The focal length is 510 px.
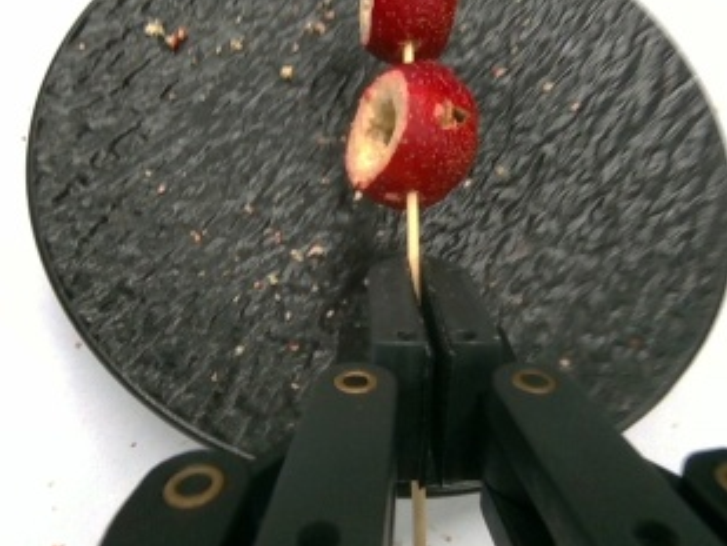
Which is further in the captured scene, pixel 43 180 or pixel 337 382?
pixel 43 180

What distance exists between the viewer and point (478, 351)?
0.077 m

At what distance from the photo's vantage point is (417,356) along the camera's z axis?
0.258ft

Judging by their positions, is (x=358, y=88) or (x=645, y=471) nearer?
(x=645, y=471)

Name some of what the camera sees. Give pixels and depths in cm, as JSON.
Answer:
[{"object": "thin wooden skewer", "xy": [410, 241], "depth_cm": 10.8}]

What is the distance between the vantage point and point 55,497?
128 millimetres

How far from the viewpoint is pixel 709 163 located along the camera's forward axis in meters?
0.160

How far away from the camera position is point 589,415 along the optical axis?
2.52 inches

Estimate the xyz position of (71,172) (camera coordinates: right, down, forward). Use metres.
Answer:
(-0.080, -0.028, 0.139)

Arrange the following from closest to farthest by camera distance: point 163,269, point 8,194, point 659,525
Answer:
point 659,525, point 163,269, point 8,194

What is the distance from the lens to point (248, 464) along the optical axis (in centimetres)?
6.2

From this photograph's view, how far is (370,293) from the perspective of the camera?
0.093 meters

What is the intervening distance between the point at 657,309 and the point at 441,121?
0.089 m

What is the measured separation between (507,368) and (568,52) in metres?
0.151

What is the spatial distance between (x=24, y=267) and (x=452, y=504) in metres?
0.138

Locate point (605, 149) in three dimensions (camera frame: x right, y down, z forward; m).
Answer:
(0.080, -0.041, 0.168)

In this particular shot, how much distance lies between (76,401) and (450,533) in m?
0.104

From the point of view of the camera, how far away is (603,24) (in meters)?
0.182
